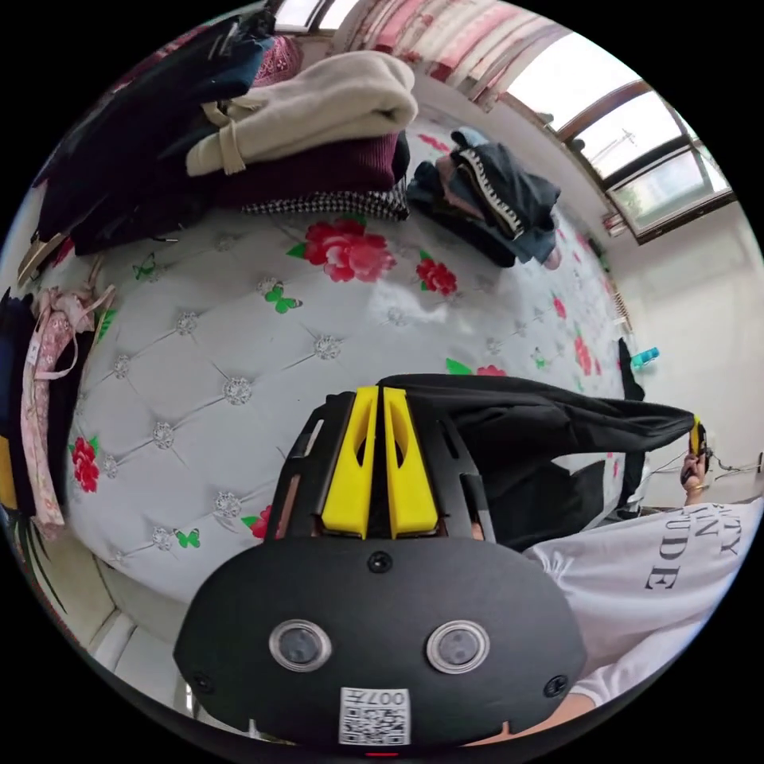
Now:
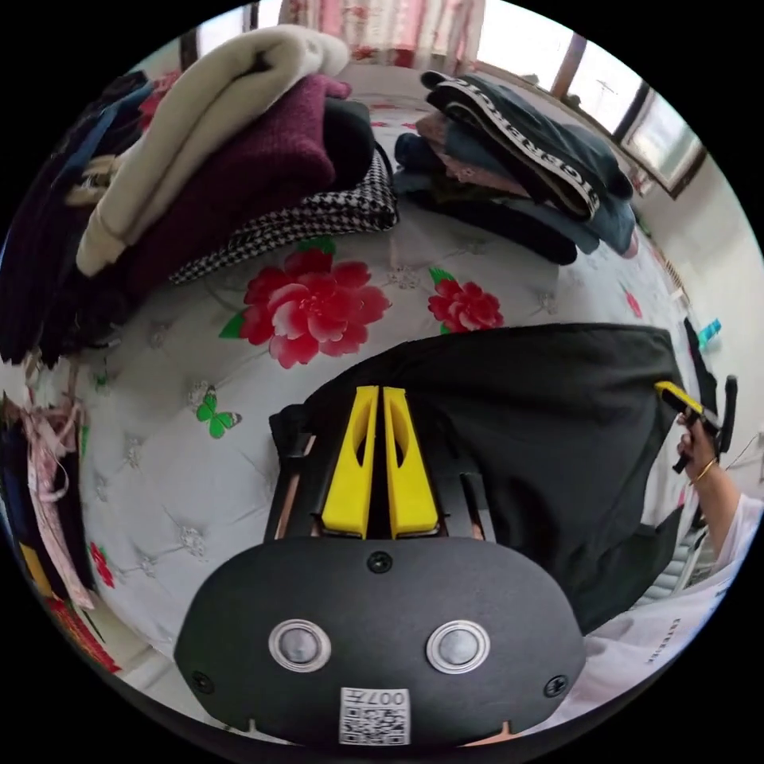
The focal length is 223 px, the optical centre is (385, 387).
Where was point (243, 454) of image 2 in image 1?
[301, 323]
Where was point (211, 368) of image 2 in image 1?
[279, 271]
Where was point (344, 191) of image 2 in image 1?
[385, 191]
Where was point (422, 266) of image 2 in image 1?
[416, 247]
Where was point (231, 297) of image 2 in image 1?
[295, 232]
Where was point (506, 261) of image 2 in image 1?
[465, 257]
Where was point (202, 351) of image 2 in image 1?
[272, 259]
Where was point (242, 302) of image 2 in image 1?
[304, 238]
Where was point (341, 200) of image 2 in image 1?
[383, 197]
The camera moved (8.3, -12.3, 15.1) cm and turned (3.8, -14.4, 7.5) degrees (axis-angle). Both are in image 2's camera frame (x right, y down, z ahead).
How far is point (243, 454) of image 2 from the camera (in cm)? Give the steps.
Same point in image 1: (301, 323)
Lens distortion: too large to triangulate
Estimated depth: about 18.1 cm
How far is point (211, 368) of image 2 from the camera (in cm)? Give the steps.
Same point in image 1: (279, 271)
Lens distortion: too large to triangulate
Estimated depth: about 19.9 cm
